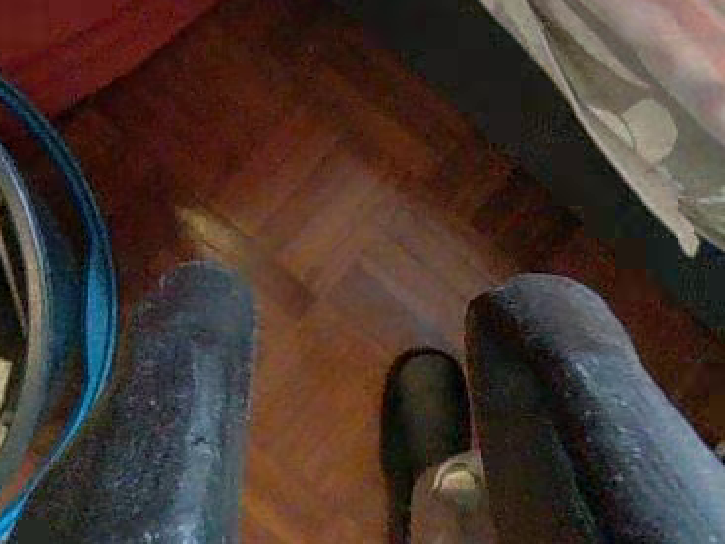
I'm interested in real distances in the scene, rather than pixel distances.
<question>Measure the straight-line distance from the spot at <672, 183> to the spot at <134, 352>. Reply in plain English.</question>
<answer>The spot at <672, 183> and the spot at <134, 352> sit about 40.8 centimeters from each other.</answer>
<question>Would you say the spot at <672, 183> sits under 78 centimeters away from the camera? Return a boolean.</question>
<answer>True</answer>
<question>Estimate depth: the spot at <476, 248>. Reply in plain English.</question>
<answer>The camera's distance to the spot at <476, 248> comes out to 65.6 centimeters.</answer>
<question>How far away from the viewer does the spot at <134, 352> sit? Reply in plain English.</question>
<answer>The image puts the spot at <134, 352> at a depth of 7.5 centimeters.</answer>
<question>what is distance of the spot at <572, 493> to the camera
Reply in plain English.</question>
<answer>The camera is separated from the spot at <572, 493> by 6.9 centimeters.</answer>
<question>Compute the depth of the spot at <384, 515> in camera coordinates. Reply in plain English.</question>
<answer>From the look of it, the spot at <384, 515> is 64.5 centimeters from the camera.</answer>
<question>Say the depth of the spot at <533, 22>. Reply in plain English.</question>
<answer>Seen from the camera, the spot at <533, 22> lies at a depth of 38.7 centimeters.</answer>
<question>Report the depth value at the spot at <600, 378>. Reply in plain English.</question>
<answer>The spot at <600, 378> sits 7.2 centimeters from the camera.</answer>
